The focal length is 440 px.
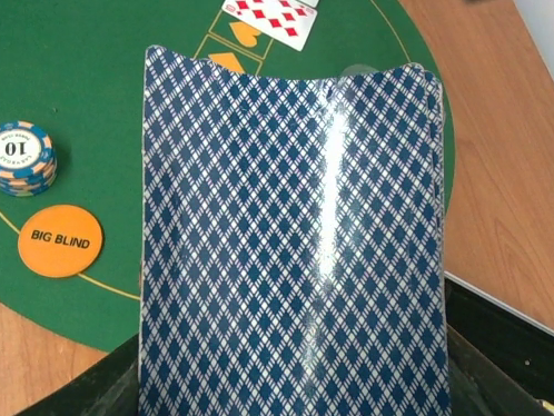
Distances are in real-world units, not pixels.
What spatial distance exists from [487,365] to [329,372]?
25mm

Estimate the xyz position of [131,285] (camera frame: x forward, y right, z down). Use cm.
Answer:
(29.9, -9.7, 5.1)

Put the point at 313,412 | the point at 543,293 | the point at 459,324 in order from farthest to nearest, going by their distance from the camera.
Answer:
the point at 543,293 > the point at 459,324 > the point at 313,412

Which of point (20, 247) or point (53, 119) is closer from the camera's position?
point (20, 247)

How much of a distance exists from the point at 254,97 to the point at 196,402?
5.5 cm

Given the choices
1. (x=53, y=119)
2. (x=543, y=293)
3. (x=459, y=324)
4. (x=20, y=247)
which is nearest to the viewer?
(x=20, y=247)

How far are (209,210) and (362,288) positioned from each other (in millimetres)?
30

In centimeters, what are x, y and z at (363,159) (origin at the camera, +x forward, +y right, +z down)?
(8.2, 1.6, -0.9)

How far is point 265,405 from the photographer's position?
0.235 ft

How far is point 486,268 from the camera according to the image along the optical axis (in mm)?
402

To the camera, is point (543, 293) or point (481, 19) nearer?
point (543, 293)

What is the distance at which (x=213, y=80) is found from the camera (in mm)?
84

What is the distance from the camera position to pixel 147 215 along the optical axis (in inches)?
2.99

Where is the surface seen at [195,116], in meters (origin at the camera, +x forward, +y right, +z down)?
(0.082, -0.015, -0.017)

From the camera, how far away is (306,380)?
73 millimetres

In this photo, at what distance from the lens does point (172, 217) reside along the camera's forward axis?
76 millimetres

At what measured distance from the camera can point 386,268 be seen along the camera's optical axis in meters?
0.077

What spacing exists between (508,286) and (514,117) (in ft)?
0.686

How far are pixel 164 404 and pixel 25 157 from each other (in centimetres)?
26.3

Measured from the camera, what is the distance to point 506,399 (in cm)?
5.8

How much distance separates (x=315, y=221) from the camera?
0.079m

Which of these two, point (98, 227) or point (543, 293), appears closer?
point (98, 227)

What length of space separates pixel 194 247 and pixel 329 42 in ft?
1.324
